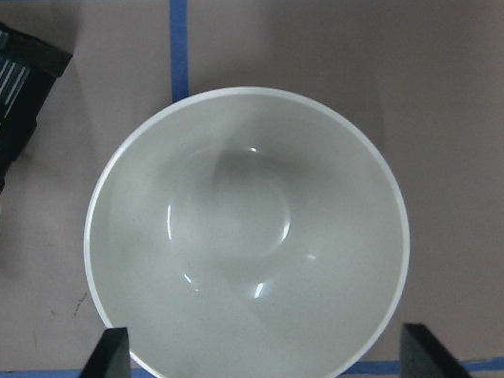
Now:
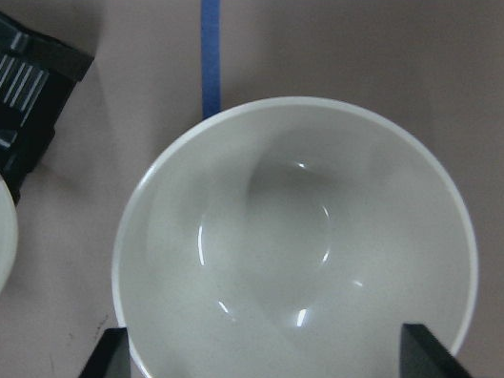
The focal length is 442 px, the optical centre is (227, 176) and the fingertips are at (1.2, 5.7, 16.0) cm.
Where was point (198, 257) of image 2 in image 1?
[168, 236]
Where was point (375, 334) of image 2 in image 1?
[327, 304]
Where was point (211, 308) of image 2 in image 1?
[180, 283]
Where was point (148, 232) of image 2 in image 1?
[118, 212]
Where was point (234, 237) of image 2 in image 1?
[202, 218]
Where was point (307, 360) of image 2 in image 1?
[266, 328]
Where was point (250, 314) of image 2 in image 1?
[215, 288]
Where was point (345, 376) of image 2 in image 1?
[300, 342]
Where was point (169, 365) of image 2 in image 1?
[140, 334]
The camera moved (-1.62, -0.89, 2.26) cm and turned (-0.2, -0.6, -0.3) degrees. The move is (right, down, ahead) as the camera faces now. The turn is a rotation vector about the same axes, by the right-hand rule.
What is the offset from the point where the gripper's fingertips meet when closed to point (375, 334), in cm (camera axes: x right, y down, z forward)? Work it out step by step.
Match in image 1: (327, 304)
Lens distortion: small
Corrected for the turn = (327, 304) rotated by (0.2, 0.6, 0.3) degrees = (331, 303)
Shift in x = 331 − 375 = -44 px
Pixels from centre = 331 − 227 = 104 px
Depth = (focal length × move right − pixels from centre × move ahead) / shift = (442 × (-1.62) − 104 × 2.26) / (-44) = (-716.04 − 235.04) / (-44) = -951.08 / (-44) = 21.6 cm
Right of the camera = (x − centre x) × depth / focal length = (375 − 227) × 21.6 / 442 = 7.2 cm
Down from the camera = (y − centre y) × depth / focal length = (334 − 176) × 21.6 / 442 = 7.7 cm
From the fingertips = (right, down, depth) − fingertips = (7.2, 7.7, 21.6) − (1.2, 5.7, 16.0) = (6.0, 2.0, 5.6) cm
Between the fingers? no
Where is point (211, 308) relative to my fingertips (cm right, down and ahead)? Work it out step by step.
Match in image 1: (180, 283)
Lens distortion: small
Corrected for the turn = (180, 283) rotated by (0.2, 0.6, 0.3) degrees = (184, 281)
Shift in x = 184 − 211 = -27 px
Pixels from centre = 184 − 227 = -43 px
Depth = (focal length × move right − pixels from centre × move ahead) / shift = (442 × (-1.62) − (-43) × 2.26) / (-27) = (-716.04 − (-97.18)) / (-27) = -618.86 / (-27) = 22.9 cm
Right of the camera = (x − centre x) × depth / focal length = (211 − 227) × 22.9 / 442 = -0.8 cm
Down from the camera = (y − centre y) × depth / focal length = (308 − 176) × 22.9 / 442 = 6.8 cm
From the fingertips = (right, down, depth) − fingertips = (-0.8, 6.8, 22.9) − (1.2, 5.7, 16.0) = (-2.0, 1.1, 6.9) cm
Between the fingers? no
